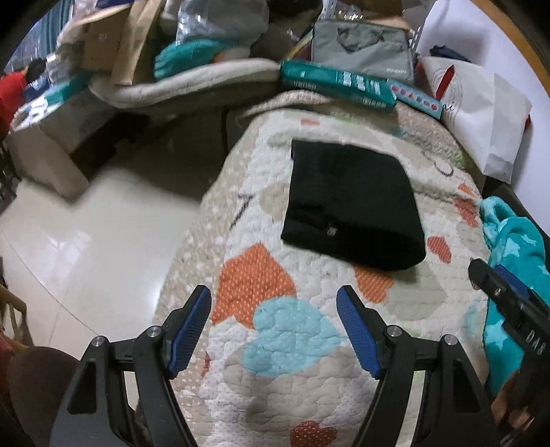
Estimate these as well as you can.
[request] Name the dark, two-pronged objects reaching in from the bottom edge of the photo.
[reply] Black gripper fingers
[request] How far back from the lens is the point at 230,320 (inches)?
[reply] The point at 230,320 sits about 7.7 inches away.
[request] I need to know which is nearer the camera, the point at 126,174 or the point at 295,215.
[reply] I'd say the point at 295,215.
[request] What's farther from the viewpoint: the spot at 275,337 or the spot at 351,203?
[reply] The spot at 351,203 lies farther out.
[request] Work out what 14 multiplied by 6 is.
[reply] 14 multiplied by 6 is 84.
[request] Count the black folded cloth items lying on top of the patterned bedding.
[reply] There is one black folded cloth item on the bedding.
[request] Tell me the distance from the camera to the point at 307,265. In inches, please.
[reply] The depth is 9.3 inches.
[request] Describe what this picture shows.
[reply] A folded black cloth lies on a patterned bed covering in a cluttered room with a pale tiled floor, with black gripper fingers in the foreground.
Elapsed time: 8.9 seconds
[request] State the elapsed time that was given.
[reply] The elapsed time is 8.9 seconds.
